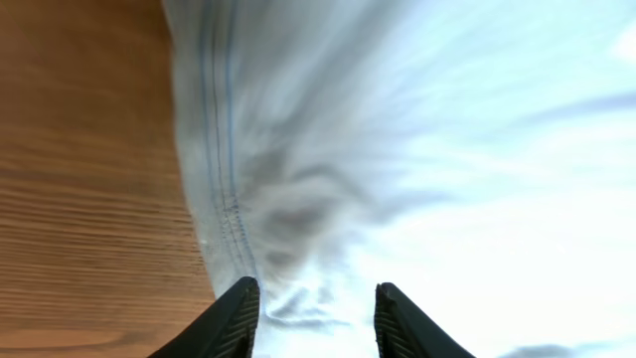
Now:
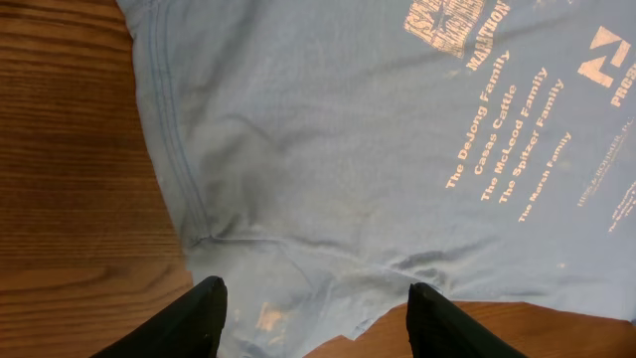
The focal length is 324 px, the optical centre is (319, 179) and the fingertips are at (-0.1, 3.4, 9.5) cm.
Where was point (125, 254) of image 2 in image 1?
[150, 320]
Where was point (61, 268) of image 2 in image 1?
[69, 330]
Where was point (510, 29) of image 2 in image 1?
out of view
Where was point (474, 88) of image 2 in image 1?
out of view
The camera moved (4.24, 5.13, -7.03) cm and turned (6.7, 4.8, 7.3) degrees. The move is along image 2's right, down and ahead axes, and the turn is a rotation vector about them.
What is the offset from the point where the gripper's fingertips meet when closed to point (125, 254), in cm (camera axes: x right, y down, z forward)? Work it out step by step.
Same point in image 1: (150, 320)
Lens distortion: small
Without the rotation = (150, 320) rotated by (-6.7, -4.8, -7.3) degrees = (125, 401)
Parallax in y = 401 - 254 = 147 px
Pixels from centre = 401 - 179 = 222 px
Depth = (focal length * move down - pixels from centre * move ahead) / parallax = (324 * 5.13 - 222 * (-7.03)) / 147 = (1662.12 - (-1560.66)) / 147 = 3222.78 / 147 = 21.9 cm
Right of the camera = (x - centre x) * depth / focal length = (125 - 319) * 21.9 / 324 = -13.1 cm
Down from the camera = (y - centre y) * depth / focal length = (254 - 179) * 21.9 / 324 = 5.1 cm
Offset = (right, down, depth) - fingertips = (-13.1, 5.1, 21.9) - (-0.1, 3.4, 9.5) = (-13.0, 1.7, 12.4) cm
Between the fingers? no
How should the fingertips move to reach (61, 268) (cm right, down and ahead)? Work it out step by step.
Same point in image 1: (69, 330)
Lens distortion: small
Without the rotation = (69, 330) rotated by (-6.7, -4.8, -7.3) degrees = (29, 431)
Parallax in y = 431 - 268 = 163 px
Pixels from centre = 431 - 179 = 252 px
Depth = (focal length * move down - pixels from centre * move ahead) / parallax = (324 * 5.13 - 252 * (-7.03)) / 163 = (1662.12 - (-1771.56)) / 163 = 3433.68 / 163 = 21.1 cm
Right of the camera: about -17.1 cm
Down from the camera: about 5.9 cm
Offset = (right, down, depth) - fingertips = (-17.1, 5.9, 21.1) - (-0.1, 3.4, 9.5) = (-17.0, 2.5, 11.6) cm
Between the fingers? no
